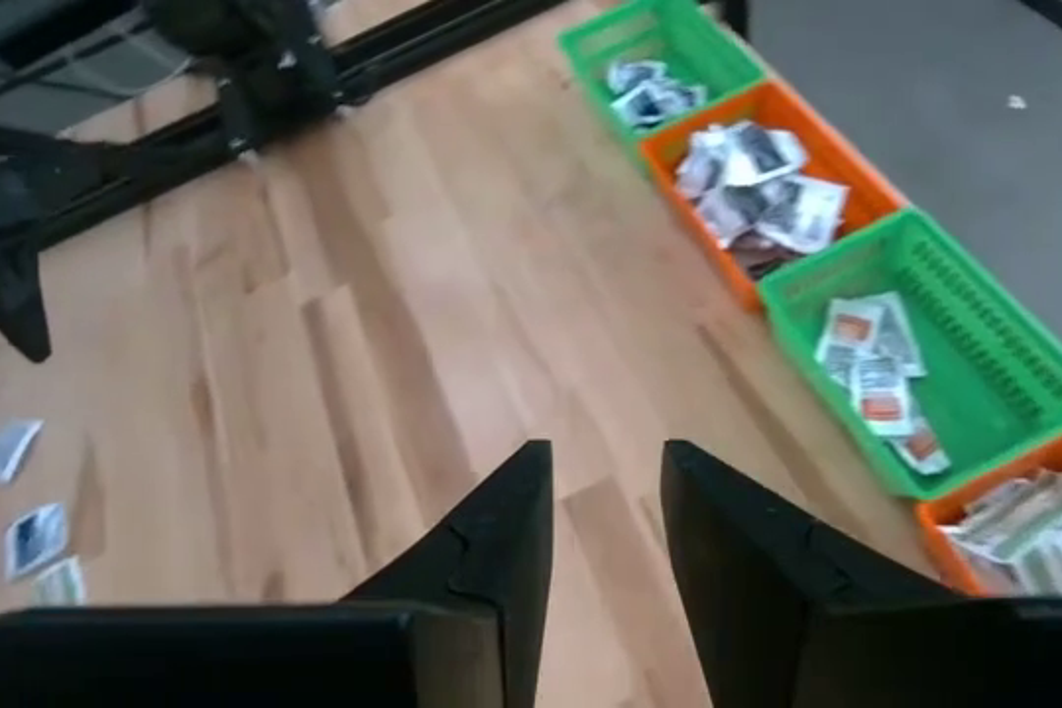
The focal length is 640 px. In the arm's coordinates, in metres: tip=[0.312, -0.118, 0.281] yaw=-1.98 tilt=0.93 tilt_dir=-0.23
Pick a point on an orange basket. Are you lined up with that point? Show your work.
Orange basket: at (767, 105)
Spot straight below the gripper: (696, 657)
Error right in the image: about 0.094 m
Error up in the image: about 0.361 m
Image right, in the arm's axes = (cos(yaw), sin(yaw)) = (cos(-1.98), sin(-1.98)) = (-0.398, -0.917)
Image up, in the arm's axes = (-sin(yaw), cos(yaw)) = (0.917, -0.398)
Move = error right * image right + error up * image up = 0.094 * (-0.398, -0.917) + 0.361 * (0.917, -0.398) = (0.294, -0.230) m
Goal = tip + move = (0.312, -0.118) + (0.294, -0.230) = (0.606, -0.348) m
Distance to move = sqrt(0.294^2 + (-0.230)^2) = 0.373 m
Lined up (within 0.02 m)? 0.373 >= 0.02, so no
